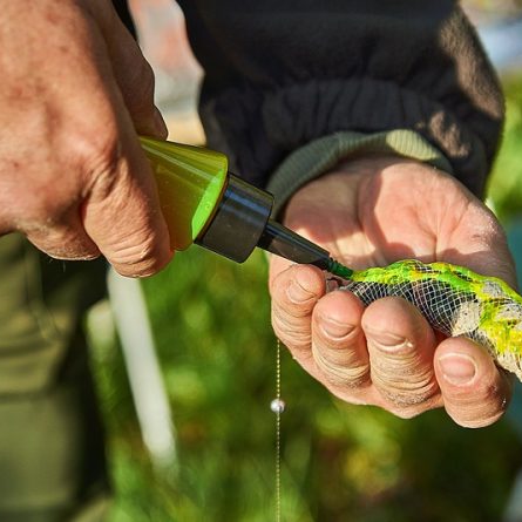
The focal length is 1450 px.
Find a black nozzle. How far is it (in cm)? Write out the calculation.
Pixel: (258, 230)
Opposite edges: (216, 210), (351, 273)
Apparent size = √((351 − 216)² + (273 − 210)²) = 149 px
Actual size ≈ 5.4 cm
Distance from the camera = focal length × actual size / apparent size = 1450 × 5.4 / 149 = 52.6 cm
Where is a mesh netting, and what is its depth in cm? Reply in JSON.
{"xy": [480, 317], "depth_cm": 50.7}
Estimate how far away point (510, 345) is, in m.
0.49
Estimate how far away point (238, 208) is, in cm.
52.1
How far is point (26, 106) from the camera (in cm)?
45.3
